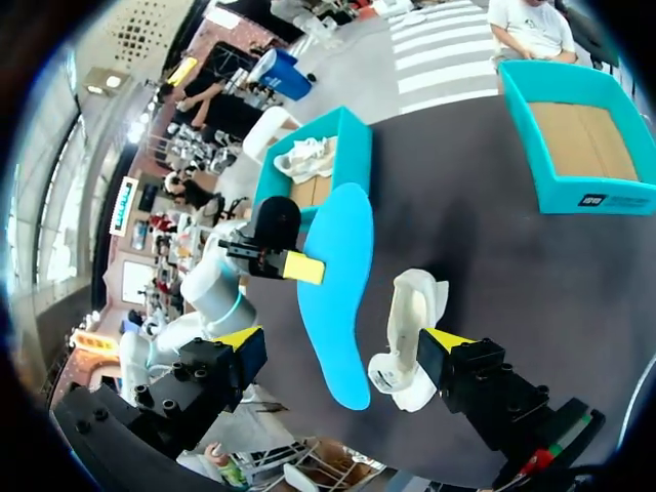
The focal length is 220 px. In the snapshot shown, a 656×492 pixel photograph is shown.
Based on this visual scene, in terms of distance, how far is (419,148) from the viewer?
472 millimetres

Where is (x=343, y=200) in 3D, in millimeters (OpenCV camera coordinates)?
(1, -50, 206)

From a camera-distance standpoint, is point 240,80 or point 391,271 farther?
point 240,80

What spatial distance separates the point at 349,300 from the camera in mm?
182

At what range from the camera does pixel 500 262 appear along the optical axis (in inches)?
12.80

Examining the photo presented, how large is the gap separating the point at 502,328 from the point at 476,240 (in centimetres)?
17.9

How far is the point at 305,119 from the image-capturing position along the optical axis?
7.627ft

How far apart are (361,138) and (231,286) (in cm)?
48.0

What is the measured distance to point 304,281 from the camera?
0.22 meters

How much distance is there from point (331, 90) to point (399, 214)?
8.241 ft

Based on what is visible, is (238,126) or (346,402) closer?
(346,402)

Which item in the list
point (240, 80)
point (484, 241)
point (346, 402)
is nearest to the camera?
point (346, 402)

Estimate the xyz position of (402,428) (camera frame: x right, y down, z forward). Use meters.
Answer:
(0.140, 0.413, 0.364)

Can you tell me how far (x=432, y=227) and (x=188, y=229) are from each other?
2868 mm

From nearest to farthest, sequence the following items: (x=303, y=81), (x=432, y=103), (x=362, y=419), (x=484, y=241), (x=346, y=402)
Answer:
(x=346, y=402) < (x=484, y=241) < (x=362, y=419) < (x=432, y=103) < (x=303, y=81)

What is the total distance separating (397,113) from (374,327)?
1681 mm

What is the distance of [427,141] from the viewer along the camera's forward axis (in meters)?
0.46

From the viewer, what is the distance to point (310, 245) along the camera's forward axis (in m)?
0.22

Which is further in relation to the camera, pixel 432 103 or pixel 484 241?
pixel 432 103

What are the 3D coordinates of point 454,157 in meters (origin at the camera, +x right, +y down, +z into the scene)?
(0.255, -0.216, 0.410)

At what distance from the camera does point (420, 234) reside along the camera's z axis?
0.44m

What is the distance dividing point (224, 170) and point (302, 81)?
9.251 ft

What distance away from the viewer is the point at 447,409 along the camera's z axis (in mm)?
320
